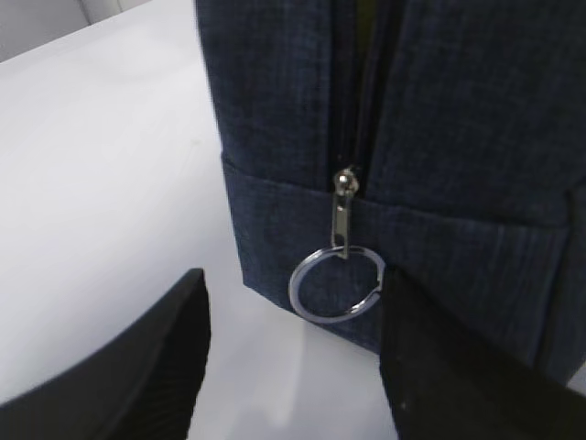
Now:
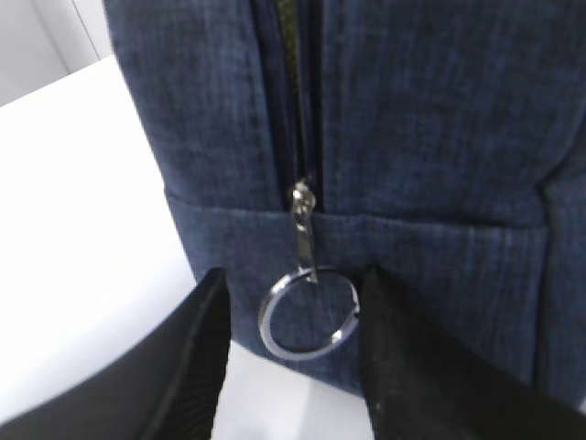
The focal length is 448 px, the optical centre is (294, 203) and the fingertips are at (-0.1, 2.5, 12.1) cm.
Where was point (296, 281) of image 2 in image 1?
[328, 255]
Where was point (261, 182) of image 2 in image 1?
[311, 162]
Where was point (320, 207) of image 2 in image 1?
[362, 194]
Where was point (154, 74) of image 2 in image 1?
[230, 56]
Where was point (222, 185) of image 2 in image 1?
[275, 160]
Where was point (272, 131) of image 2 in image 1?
[330, 117]
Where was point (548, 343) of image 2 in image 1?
[554, 325]
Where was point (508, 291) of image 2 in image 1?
[527, 282]
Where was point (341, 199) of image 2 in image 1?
[383, 190]
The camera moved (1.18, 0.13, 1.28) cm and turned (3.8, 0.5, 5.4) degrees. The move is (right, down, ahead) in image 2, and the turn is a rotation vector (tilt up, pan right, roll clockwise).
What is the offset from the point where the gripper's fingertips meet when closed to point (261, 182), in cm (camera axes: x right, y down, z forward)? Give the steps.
In image 1: (311, 162)
Lens distortion: small
Corrected for the turn = (311, 162) rotated by (-3.8, -0.5, -5.4) degrees = (305, 191)
Disparity in x = 305 - 261 = 44 px
Pixels from centre = 305 - 294 = 11 px
Depth = (focal length * move right - pixels from centre * move ahead) / disparity = (448 * 1.18 - 11 * 1.28) / 44 = (528.64 - 14.08) / 44 = 514.56 / 44 = 11.7 cm
Right of the camera = (x - centre x) * depth / focal length = (261 - 294) * 11.7 / 448 = -0.9 cm
Down from the camera = (y - centre y) * depth / focal length = (182 - 203) * 11.7 / 448 = -0.5 cm
Offset = (right, down, depth) - fingertips = (-0.9, -0.5, 11.7) - (-0.1, 2.5, 12.1) = (-0.8, -3.0, -0.4) cm
Between the fingers? no
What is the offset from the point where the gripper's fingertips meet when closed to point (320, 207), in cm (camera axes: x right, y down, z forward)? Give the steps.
In image 1: (362, 194)
Lens distortion: small
Corrected for the turn = (362, 194) rotated by (-3.8, -0.5, -5.4) degrees = (358, 218)
Disparity in x = 358 - 320 = 38 px
Pixels from centre = 358 - 294 = 64 px
Depth = (focal length * move right - pixels from centre * move ahead) / disparity = (448 * 1.18 - 64 * 1.28) / 38 = (528.64 - 81.92) / 38 = 446.72 / 38 = 11.8 cm
Right of the camera = (x - centre x) * depth / focal length = (320 - 294) * 11.8 / 448 = 0.7 cm
Down from the camera = (y - centre y) * depth / focal length = (207 - 203) * 11.8 / 448 = 0.1 cm
Offset = (right, down, depth) - fingertips = (0.7, 0.1, 11.8) - (-0.1, 2.5, 12.1) = (0.8, -2.4, -0.3) cm
Between the fingers? no
